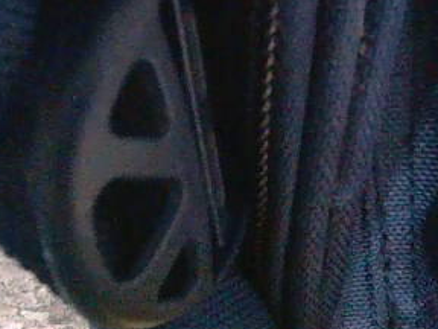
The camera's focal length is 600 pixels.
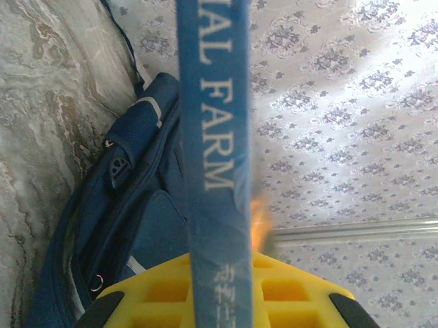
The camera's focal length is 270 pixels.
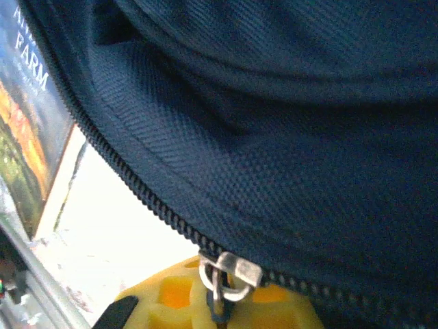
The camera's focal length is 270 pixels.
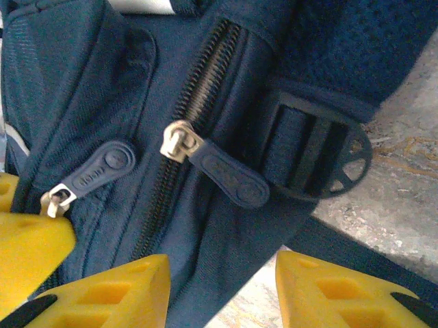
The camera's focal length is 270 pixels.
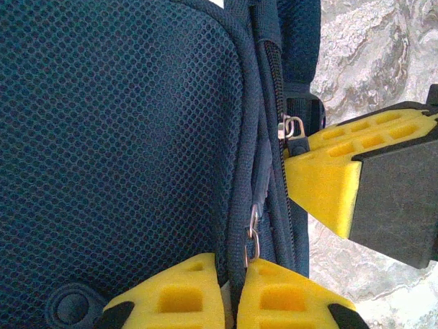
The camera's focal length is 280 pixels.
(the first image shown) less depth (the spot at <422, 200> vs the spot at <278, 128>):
spot at <278, 128>
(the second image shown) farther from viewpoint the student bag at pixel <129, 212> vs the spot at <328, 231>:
spot at <328, 231>
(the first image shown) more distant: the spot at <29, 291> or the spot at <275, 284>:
spot at <29, 291>
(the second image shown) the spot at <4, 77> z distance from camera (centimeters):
23.9
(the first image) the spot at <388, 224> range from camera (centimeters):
9.8
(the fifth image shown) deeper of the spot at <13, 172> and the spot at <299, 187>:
spot at <299, 187>
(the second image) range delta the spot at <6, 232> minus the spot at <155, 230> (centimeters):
-7.3
